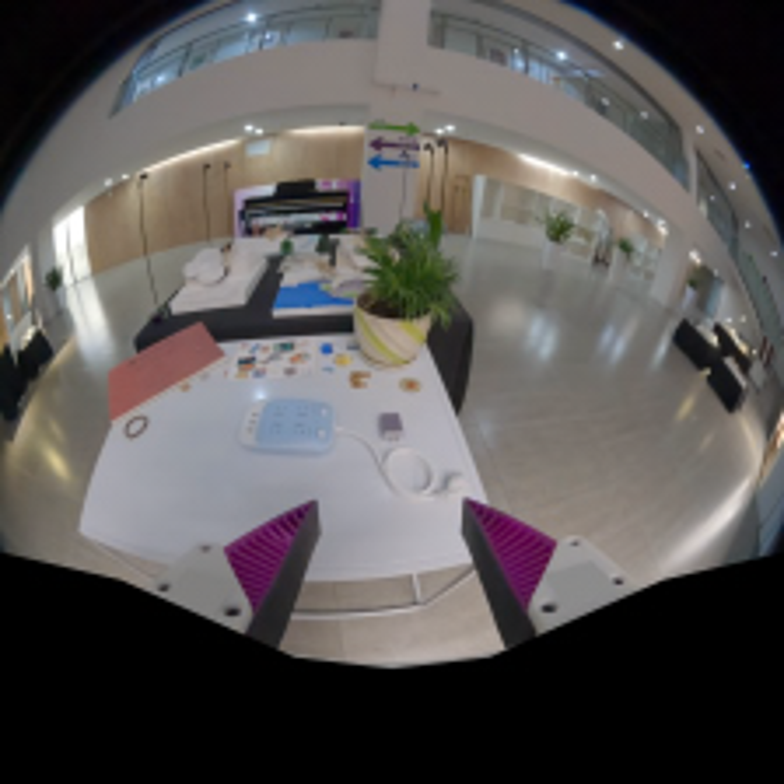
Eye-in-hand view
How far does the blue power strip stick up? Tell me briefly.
I'd say 38 millimetres.

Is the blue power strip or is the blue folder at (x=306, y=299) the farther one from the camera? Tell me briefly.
The blue folder is the farther one.

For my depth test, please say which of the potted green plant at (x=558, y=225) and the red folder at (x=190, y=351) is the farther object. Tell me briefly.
That would be the potted green plant.

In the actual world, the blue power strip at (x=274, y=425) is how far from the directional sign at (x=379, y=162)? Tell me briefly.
It comes to 3462 millimetres.

